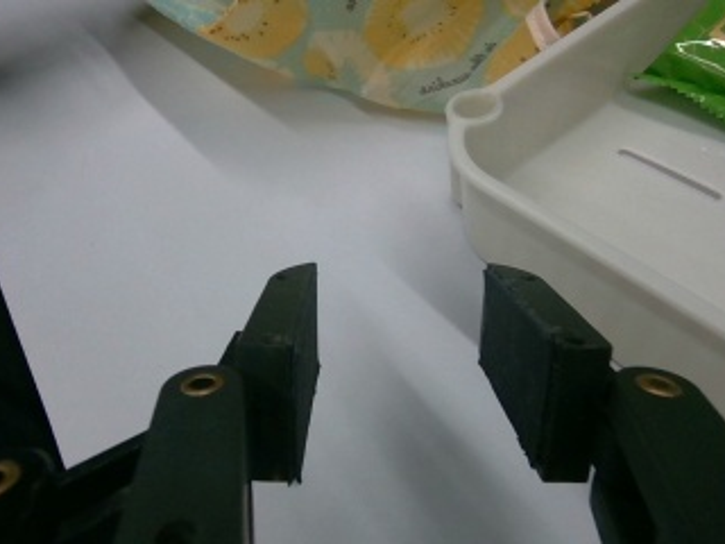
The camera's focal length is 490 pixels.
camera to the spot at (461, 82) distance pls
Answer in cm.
19.1 centimeters
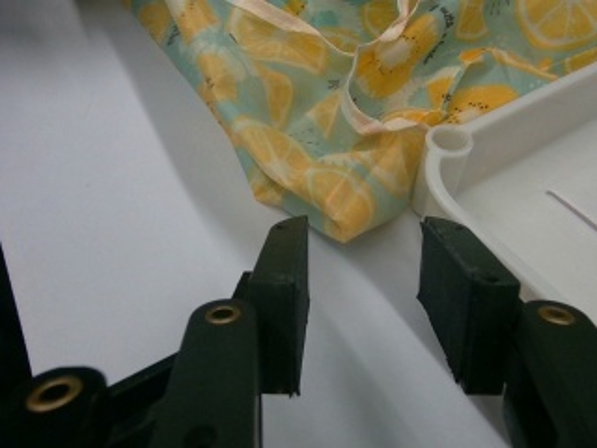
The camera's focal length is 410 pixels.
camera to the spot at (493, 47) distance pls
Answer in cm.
18.1 centimeters
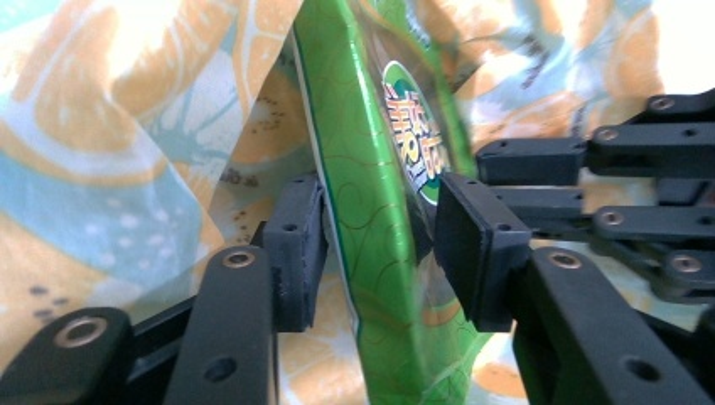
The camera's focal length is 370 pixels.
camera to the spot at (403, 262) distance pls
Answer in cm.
8.6 centimeters
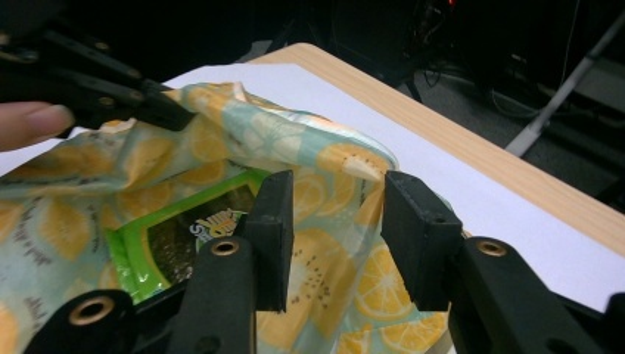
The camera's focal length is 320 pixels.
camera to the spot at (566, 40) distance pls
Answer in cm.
144.6 centimeters
